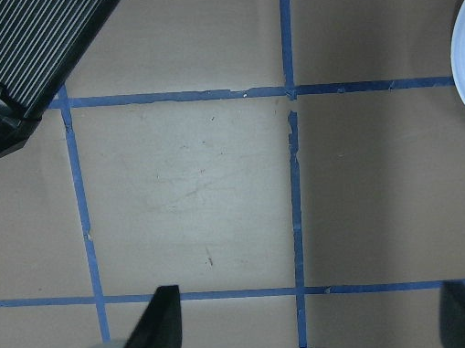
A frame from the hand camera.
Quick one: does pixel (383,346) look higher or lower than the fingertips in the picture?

lower

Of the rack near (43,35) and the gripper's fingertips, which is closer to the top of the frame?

the rack near (43,35)

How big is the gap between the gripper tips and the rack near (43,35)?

~376 millimetres

